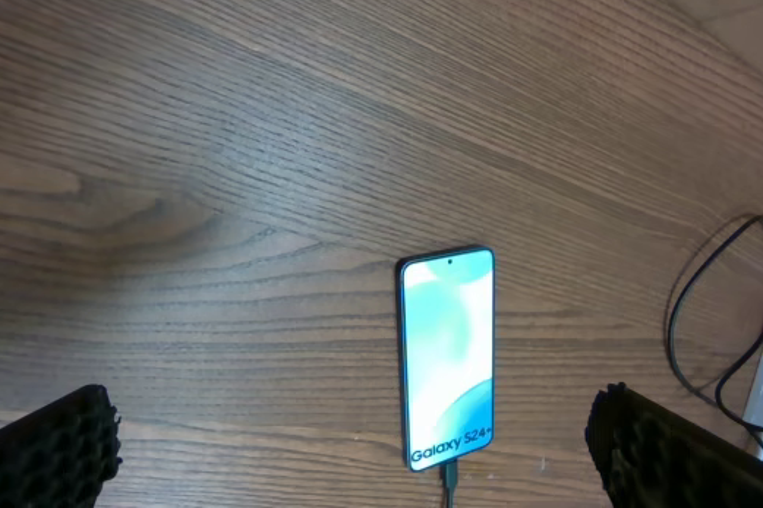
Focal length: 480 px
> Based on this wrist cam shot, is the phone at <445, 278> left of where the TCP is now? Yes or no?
No.
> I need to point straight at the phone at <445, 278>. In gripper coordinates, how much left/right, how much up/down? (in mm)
68 right, 88 down
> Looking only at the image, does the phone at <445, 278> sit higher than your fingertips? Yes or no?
Yes.
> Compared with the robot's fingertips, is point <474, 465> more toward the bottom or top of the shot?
Bottom.
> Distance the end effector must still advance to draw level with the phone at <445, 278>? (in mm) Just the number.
205
